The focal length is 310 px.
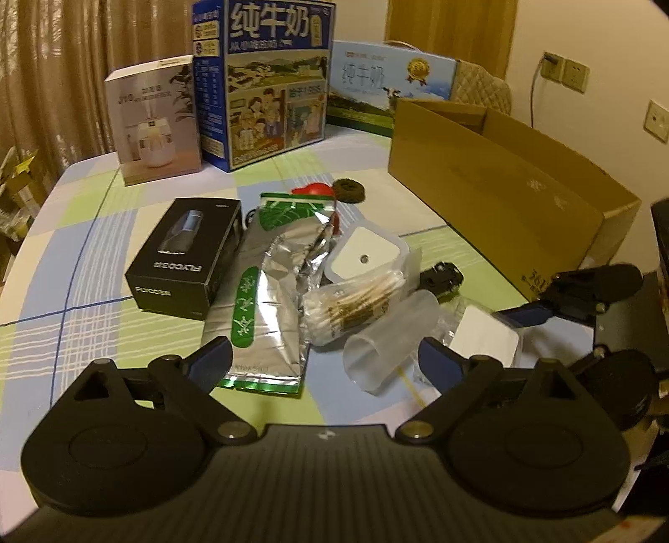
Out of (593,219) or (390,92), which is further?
(390,92)

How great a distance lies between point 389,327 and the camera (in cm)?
19.5

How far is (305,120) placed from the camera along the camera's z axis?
508 mm

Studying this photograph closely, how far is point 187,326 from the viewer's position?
0.243 metres

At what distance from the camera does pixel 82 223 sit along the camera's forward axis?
0.337m

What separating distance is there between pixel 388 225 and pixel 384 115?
348 mm

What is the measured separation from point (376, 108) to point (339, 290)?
518mm

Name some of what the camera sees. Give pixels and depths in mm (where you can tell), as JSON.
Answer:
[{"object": "clear plastic cup", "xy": [389, 338]}, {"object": "silver-green foil pouch", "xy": [259, 301], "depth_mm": 221}]

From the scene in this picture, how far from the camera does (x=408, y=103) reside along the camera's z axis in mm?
385

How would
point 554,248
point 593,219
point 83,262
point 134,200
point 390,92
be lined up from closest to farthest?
point 593,219 → point 554,248 → point 83,262 → point 134,200 → point 390,92

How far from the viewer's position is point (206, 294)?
0.756 feet

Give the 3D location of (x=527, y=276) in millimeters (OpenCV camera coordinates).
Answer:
(210, 13, 277)

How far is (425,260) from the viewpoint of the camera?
0.328 meters

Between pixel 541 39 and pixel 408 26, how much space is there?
0.473 m

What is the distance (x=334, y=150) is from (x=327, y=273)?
0.340m

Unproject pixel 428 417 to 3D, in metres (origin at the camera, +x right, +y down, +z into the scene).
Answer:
(0.024, 0.035, 0.064)

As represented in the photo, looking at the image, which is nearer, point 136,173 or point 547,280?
point 547,280

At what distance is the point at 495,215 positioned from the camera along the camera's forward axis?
0.303m
